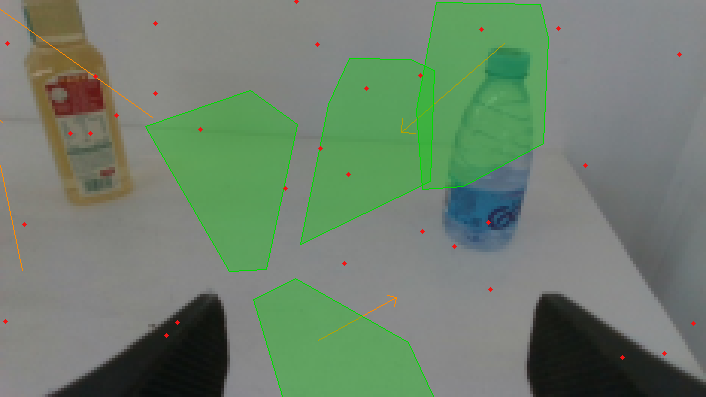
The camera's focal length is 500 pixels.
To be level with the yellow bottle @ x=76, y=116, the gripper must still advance 0.33 m.
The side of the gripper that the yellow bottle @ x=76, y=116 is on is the left.
